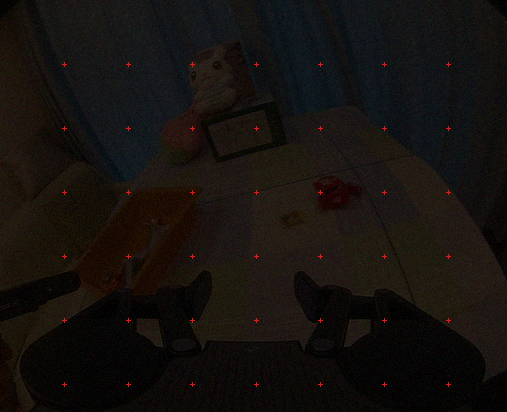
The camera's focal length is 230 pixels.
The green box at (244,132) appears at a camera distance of 593 millimetres.
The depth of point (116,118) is 1102 millimetres.
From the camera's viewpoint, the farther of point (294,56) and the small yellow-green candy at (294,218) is point (294,56).
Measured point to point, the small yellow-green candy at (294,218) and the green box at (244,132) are 314 millimetres apart.
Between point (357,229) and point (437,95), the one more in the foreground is point (357,229).
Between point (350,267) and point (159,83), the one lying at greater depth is point (159,83).
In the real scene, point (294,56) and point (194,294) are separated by 914 millimetres, point to point.
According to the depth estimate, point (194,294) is 100 millimetres from the camera.
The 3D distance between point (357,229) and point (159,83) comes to 975 millimetres.
